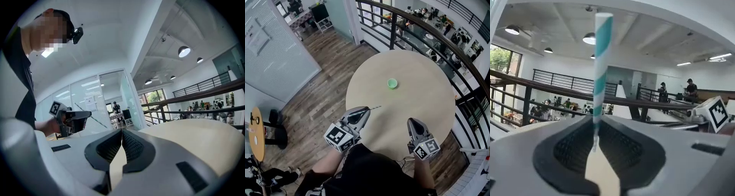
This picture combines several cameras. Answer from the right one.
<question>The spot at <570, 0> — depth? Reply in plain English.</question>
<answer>The distance between the lens and the spot at <570, 0> is 86.8 centimeters.</answer>
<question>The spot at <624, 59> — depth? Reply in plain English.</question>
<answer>The distance between the lens and the spot at <624, 59> is 657.8 centimeters.</answer>
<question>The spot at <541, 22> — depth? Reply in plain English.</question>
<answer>The distance between the lens and the spot at <541, 22> is 315.9 centimeters.</answer>
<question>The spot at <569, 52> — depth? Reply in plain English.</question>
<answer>The distance between the lens and the spot at <569, 52> is 585.6 centimeters.</answer>
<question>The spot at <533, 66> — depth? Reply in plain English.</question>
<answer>The distance between the lens and the spot at <533, 66> is 550.3 centimeters.</answer>
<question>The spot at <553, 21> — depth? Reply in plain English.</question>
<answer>The distance between the lens and the spot at <553, 21> is 318.5 centimeters.</answer>
